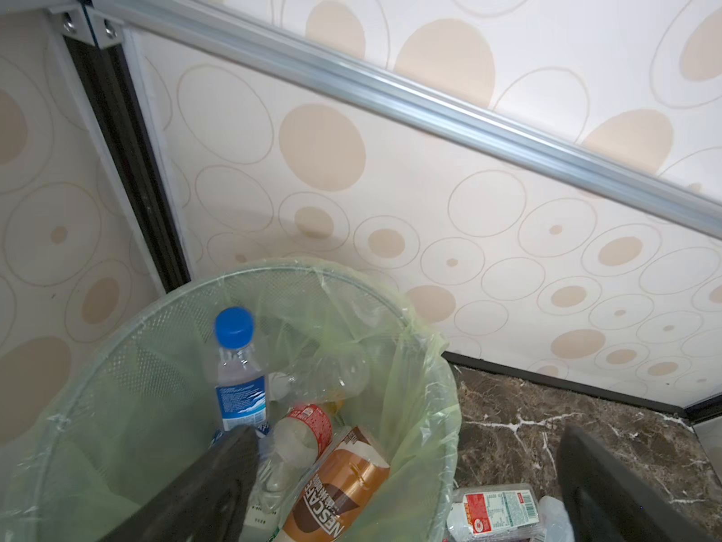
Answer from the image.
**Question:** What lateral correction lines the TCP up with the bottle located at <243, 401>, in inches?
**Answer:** left by 5.9

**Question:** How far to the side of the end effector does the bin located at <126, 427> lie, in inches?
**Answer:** left by 8.4

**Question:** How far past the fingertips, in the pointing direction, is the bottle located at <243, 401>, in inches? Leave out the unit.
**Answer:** 5.3

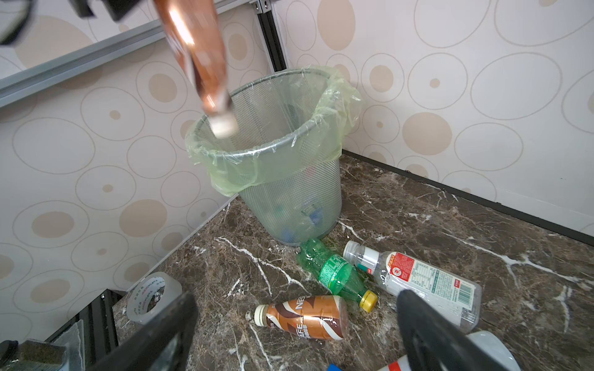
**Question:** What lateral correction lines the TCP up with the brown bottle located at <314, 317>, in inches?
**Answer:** right by 1.1

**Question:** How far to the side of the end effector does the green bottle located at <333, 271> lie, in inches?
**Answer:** right by 2.5

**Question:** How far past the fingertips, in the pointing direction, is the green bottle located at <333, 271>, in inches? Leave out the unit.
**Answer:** 8.0

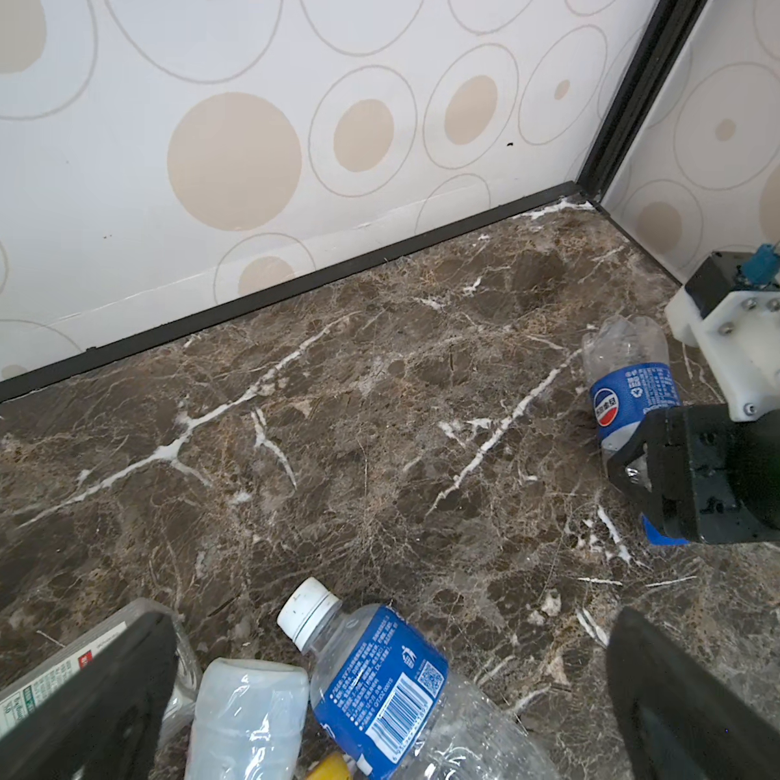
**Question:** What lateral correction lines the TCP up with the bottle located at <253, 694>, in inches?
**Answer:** left by 2.6

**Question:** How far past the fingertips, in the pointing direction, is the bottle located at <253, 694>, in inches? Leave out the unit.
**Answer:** 2.5

